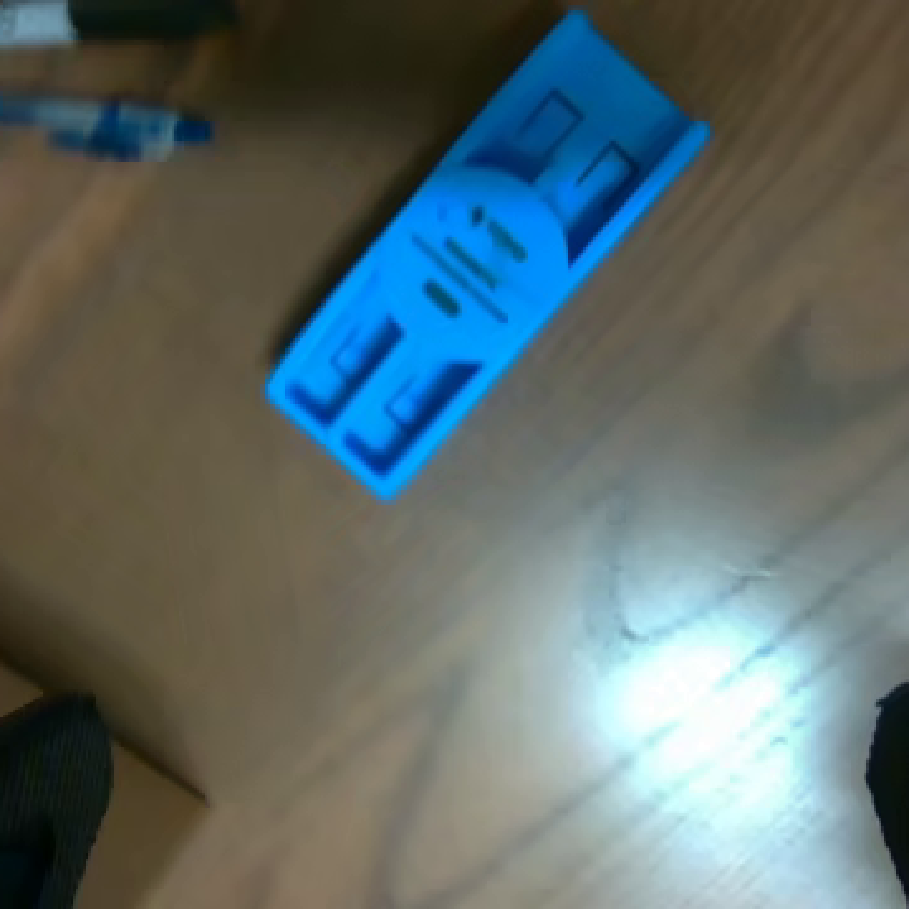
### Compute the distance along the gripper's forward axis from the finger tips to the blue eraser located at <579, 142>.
roughly 0.182 meters

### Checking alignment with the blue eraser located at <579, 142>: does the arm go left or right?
right

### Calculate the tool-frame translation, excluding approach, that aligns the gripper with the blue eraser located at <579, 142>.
right 0.028 meters, then up 0.054 meters

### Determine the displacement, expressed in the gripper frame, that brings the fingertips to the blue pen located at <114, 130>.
left 0.115 meters, then up 0.057 meters, then forward 0.199 meters

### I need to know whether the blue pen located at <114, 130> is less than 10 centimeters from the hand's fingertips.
no

